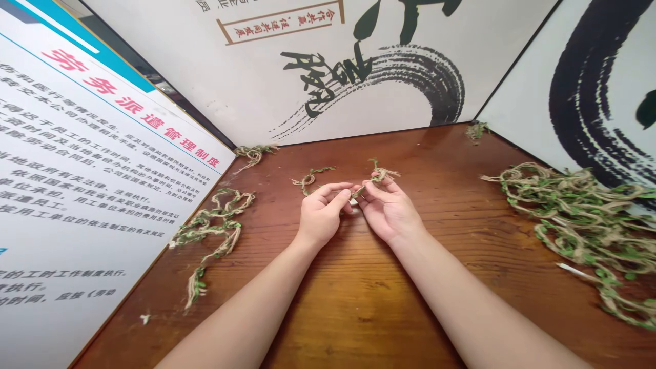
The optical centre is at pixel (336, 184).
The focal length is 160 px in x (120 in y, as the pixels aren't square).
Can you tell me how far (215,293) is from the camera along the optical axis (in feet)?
0.815

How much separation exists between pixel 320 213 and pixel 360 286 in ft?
0.477

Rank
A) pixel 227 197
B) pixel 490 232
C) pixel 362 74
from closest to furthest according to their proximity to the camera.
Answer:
1. pixel 490 232
2. pixel 362 74
3. pixel 227 197

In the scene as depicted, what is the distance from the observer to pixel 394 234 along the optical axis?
0.220 metres

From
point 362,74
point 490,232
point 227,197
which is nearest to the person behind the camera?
point 490,232

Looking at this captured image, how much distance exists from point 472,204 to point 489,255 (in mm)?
106

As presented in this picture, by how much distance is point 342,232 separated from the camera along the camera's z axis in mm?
286

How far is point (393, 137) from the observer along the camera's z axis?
18.09 inches

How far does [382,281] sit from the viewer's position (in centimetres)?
22.4

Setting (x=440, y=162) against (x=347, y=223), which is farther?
(x=440, y=162)

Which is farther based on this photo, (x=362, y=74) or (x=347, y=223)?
(x=362, y=74)

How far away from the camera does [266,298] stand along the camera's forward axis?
18.6 cm

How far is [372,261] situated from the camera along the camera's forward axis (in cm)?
24.3

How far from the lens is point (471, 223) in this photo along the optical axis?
0.262m

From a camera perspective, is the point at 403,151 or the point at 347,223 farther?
the point at 403,151

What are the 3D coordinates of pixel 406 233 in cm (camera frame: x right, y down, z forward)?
(9.1, 8.6, 21.1)

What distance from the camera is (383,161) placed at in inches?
15.43

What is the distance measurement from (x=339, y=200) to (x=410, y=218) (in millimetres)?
101

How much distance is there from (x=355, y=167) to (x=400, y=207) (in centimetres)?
19.5

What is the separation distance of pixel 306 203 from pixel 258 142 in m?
0.368

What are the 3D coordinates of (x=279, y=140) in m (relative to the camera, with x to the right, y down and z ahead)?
(-0.174, -0.171, 0.482)

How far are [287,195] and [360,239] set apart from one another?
0.194 m

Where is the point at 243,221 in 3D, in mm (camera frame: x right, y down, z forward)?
(-193, 102, 331)
